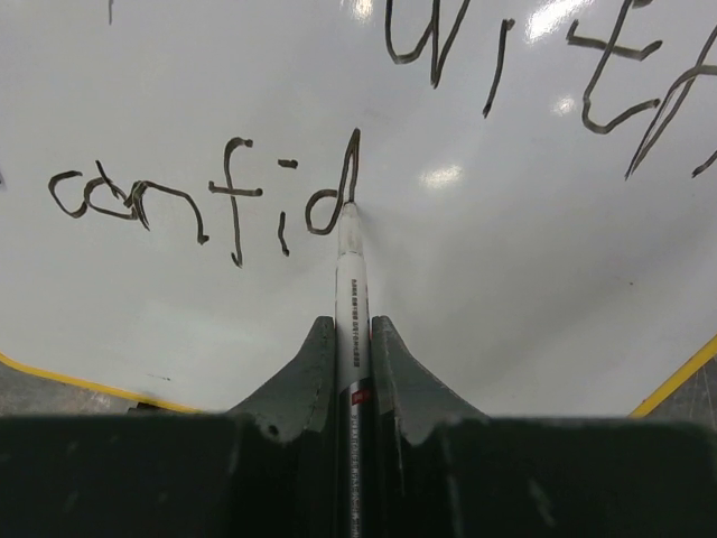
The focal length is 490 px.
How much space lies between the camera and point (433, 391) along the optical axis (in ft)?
0.280

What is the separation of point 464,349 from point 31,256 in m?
0.203

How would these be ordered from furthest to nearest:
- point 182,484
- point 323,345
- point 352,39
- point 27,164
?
point 27,164
point 352,39
point 323,345
point 182,484

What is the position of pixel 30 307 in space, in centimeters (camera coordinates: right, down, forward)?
(-16.7, 2.0, 24.5)

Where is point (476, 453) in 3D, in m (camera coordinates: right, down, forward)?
(0.008, 0.012, 0.031)

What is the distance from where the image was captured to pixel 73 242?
212mm

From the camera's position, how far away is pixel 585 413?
23.9 centimetres

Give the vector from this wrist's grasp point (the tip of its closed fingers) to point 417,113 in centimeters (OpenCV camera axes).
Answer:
(1.9, -6.7, 0.4)

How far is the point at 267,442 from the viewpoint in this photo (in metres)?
0.034

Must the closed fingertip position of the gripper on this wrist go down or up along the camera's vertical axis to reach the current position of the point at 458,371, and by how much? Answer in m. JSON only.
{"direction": "down", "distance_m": 0.032}

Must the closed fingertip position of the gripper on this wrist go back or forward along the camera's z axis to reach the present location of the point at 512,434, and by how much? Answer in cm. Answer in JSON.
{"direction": "back", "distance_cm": 11.8}

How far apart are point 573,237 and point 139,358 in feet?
0.729

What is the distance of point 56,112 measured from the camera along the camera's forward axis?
17.1 cm

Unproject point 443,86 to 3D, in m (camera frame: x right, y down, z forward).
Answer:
(0.026, -0.055, 0.147)

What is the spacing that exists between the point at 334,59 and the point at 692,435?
0.139 metres

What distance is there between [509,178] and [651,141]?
0.043m

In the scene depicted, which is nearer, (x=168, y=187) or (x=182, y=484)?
(x=182, y=484)

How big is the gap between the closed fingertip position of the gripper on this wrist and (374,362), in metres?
0.047

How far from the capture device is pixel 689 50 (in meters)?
0.131

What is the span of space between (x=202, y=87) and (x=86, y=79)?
0.040 m

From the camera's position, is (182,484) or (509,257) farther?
(509,257)

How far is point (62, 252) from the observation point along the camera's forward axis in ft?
0.712

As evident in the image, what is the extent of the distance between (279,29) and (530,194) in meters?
0.097

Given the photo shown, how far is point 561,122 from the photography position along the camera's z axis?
14.8 centimetres

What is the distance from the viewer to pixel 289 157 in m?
0.170

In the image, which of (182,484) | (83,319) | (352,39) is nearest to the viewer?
(182,484)

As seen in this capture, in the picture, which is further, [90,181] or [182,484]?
[90,181]
